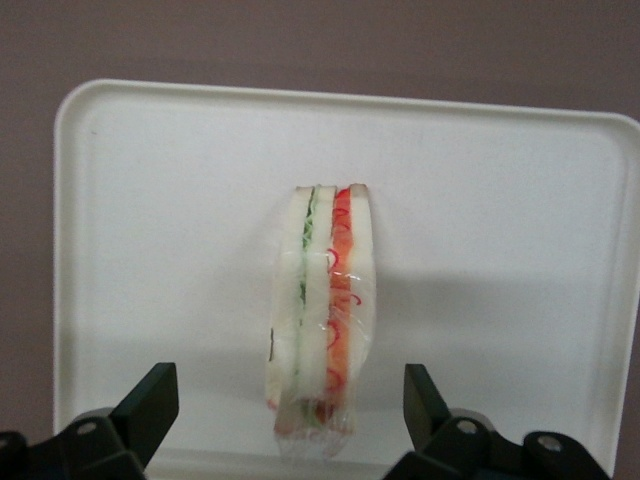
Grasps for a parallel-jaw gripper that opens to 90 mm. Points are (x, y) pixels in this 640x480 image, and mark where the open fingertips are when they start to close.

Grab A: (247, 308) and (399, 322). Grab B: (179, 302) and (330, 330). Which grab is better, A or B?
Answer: A

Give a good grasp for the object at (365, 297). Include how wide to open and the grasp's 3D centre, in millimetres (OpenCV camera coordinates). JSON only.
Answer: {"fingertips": [[256, 298], [391, 307]], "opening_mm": 75, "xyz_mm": [1, 32, 217]}

